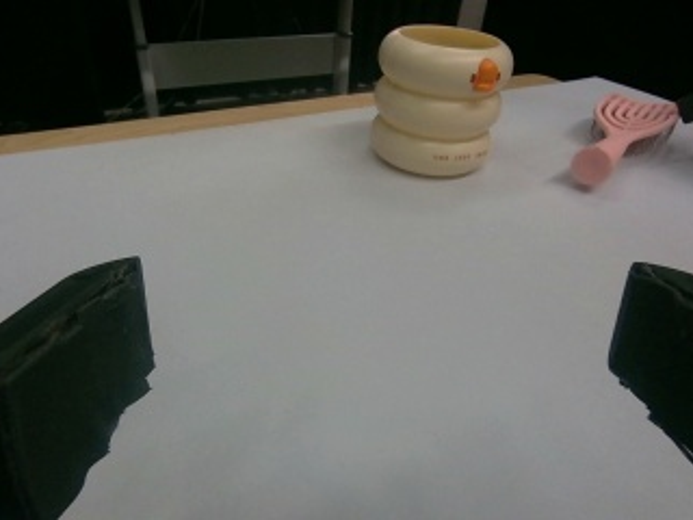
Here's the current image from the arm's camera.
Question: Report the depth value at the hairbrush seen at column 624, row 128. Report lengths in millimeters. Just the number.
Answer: 431

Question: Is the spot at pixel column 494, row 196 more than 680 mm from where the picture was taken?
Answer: No

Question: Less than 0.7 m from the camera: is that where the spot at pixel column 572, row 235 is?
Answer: Yes

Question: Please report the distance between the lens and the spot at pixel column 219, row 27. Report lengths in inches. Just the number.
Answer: 70.5

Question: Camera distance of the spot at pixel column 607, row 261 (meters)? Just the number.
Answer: 0.310

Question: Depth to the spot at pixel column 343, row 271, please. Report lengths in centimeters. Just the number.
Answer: 28.0

